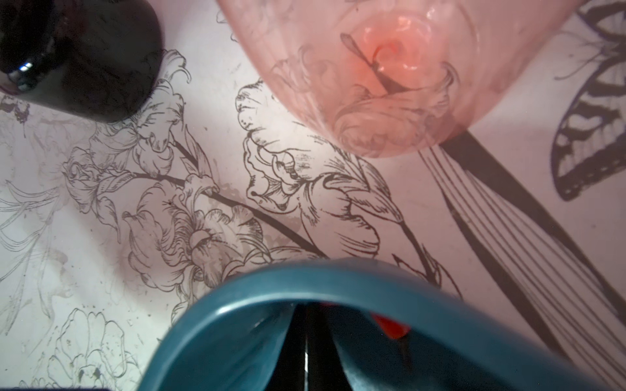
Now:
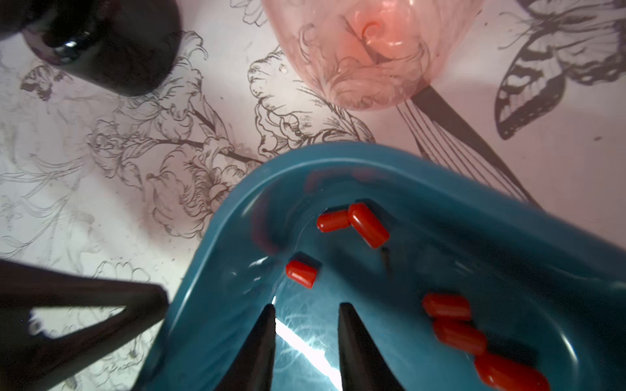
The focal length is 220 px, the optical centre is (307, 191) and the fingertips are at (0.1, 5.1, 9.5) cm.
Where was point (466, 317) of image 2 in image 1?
out of view
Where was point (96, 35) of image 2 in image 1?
[56, 57]
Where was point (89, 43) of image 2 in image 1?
[49, 67]
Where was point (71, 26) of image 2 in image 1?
[24, 48]
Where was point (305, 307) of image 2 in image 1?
out of view
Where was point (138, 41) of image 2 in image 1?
[109, 63]
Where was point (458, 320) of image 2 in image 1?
out of view
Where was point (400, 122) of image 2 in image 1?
[421, 169]
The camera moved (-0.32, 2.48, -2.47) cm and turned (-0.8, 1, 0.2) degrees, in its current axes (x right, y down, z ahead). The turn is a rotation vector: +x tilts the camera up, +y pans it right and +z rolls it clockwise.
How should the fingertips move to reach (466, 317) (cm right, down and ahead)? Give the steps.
In image 1: out of view, so can't triangulate
Depth: about 9.9 cm
Right of the camera: about 7.2 cm
Down from the camera: about 5.3 cm
Offset = (right, down, depth) - fingertips = (7.2, 5.3, 9.9) - (0.1, 5.1, 9.5) = (7.1, 0.2, 0.4) cm
If I closed now, would that point be between the fingertips? no
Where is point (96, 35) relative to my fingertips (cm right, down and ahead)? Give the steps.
In image 1: (56, 57)
Lens distortion: small
With the camera's turn undone = (56, 57) rotated by (0.8, -1, -0.2) degrees = (44, 51)
Shift in x = 44 - 96 = -52 px
Pixels from centre = 44 - 307 = -263 px
Depth = (focal length * move right - pixels from centre * move ahead) / shift = (220 * (-0.32) - (-263) * (-2.47)) / (-52) = (-70.4 - 649.61) / (-52) = -720.01 / (-52) = 13.8 cm
Right of the camera: about -13.3 cm
Down from the camera: about -9.2 cm
Offset = (right, down, depth) - fingertips = (-13.3, -9.2, 13.8) - (0.1, 5.1, 9.5) = (-13.4, -14.3, 4.3) cm
If I closed now, would that point be between the fingertips? no
